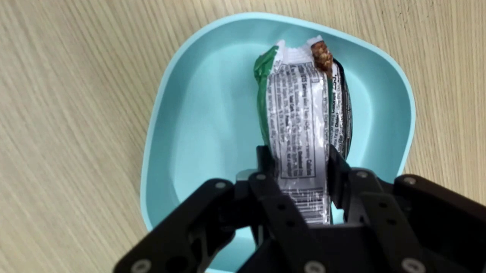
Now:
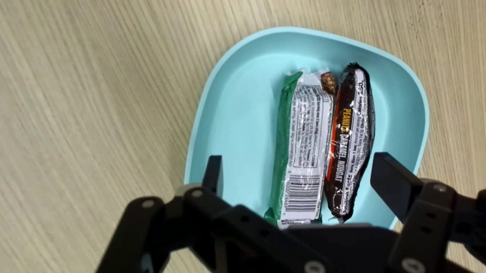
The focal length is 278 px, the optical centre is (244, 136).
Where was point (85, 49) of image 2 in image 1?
[28, 34]
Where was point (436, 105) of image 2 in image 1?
[425, 102]
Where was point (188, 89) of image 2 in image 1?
[150, 82]
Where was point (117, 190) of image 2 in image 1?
[71, 192]
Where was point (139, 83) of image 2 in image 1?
[93, 74]
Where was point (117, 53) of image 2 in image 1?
[65, 39]
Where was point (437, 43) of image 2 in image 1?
[427, 34]
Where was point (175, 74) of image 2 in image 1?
[134, 64]
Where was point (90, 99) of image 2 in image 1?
[37, 91]
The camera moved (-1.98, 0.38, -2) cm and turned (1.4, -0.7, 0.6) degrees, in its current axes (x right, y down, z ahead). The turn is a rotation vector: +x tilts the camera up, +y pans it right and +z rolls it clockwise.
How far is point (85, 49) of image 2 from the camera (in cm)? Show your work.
Match in image 1: (28, 34)
Lens distortion: small
Without the rotation = (28, 34) rotated by (-1.4, 0.7, -0.6) degrees = (34, 45)
Shift in x = 34 - 85 = -51 px
Pixels from centre = 34 - 244 = -210 px
Depth = (focal length · move right - pixels from centre · move ahead) / shift = (278 · (-1.98) - (-210) · (-2)) / (-51) = (-550.44 - 420) / (-51) = -970.44 / (-51) = 19.0 cm
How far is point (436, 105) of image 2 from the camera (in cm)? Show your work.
Match in image 1: (425, 102)
Lens distortion: small
Without the rotation = (425, 102) rotated by (-1.4, 0.7, -0.6) degrees = (429, 107)
Shift in x = 429 - 436 = -7 px, too small to triangulate
Estimated depth ≈ 24.9 cm
